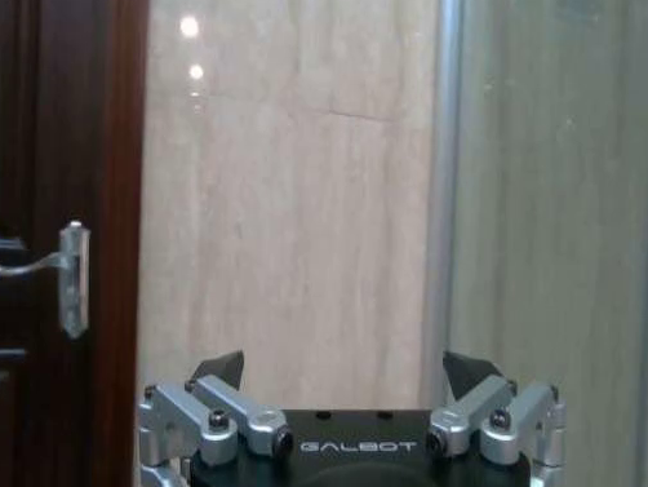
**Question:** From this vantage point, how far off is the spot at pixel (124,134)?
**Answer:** about 24.8 inches

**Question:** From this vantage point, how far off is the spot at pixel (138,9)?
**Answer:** about 24.7 inches

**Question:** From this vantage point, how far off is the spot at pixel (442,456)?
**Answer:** about 5.4 inches

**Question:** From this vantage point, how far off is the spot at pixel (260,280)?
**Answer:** about 28.0 inches

